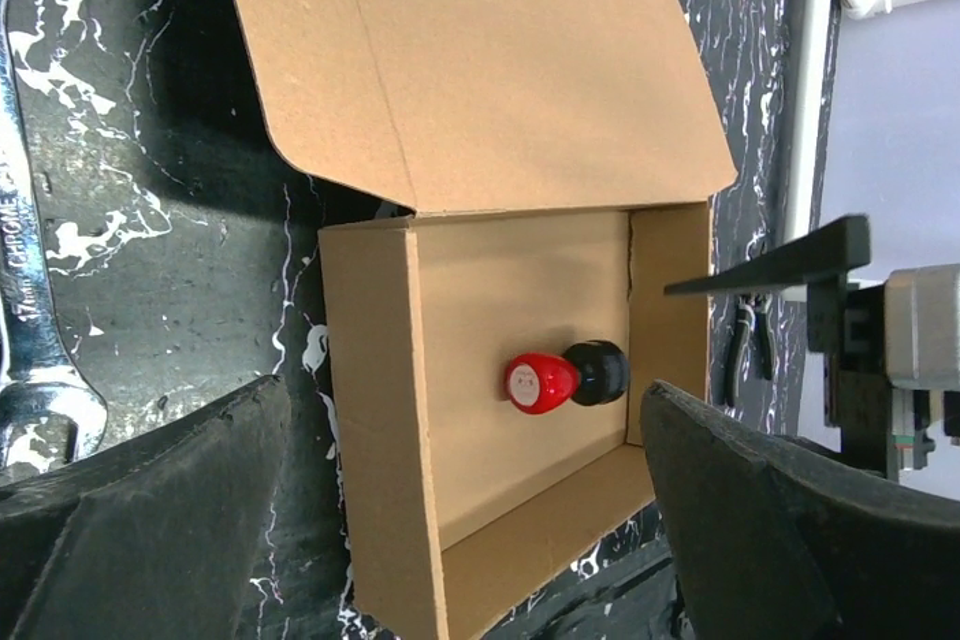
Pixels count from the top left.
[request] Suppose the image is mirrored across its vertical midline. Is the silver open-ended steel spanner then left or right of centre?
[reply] right
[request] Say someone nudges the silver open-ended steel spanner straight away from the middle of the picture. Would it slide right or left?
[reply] left
